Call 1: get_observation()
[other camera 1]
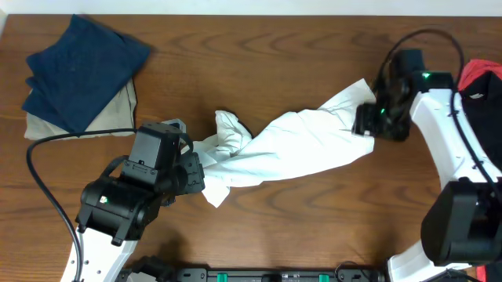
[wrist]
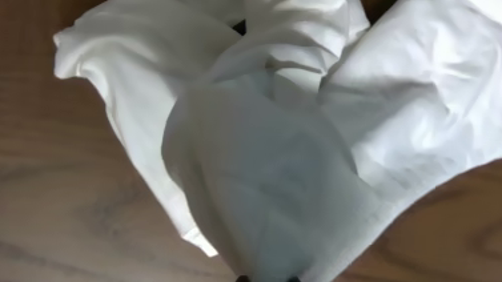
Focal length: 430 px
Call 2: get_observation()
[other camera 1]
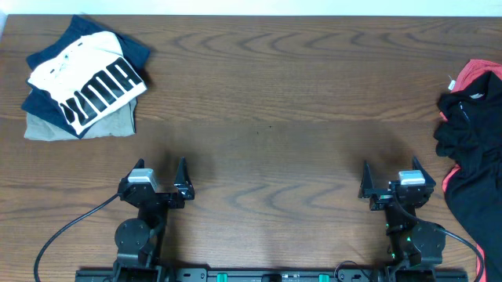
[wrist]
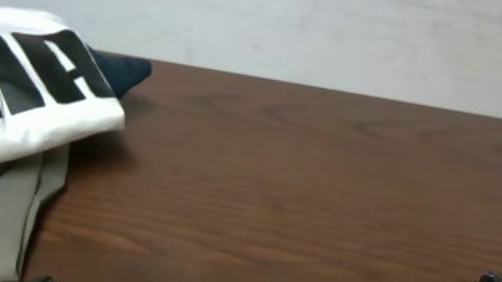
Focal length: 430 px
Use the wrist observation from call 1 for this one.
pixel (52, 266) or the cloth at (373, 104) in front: pixel (52, 266)
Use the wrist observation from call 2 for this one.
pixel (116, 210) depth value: 13.6 in
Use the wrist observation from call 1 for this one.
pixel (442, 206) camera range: 13.8 in
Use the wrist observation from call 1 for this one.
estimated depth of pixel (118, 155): 11.4 in
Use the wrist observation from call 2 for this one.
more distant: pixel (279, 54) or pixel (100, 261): pixel (279, 54)
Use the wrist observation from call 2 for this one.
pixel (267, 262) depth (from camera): 12.7 in
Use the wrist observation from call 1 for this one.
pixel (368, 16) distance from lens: 13.1 in
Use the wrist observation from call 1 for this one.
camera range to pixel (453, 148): 13.4 in
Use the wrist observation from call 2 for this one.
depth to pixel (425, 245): 14.5 in
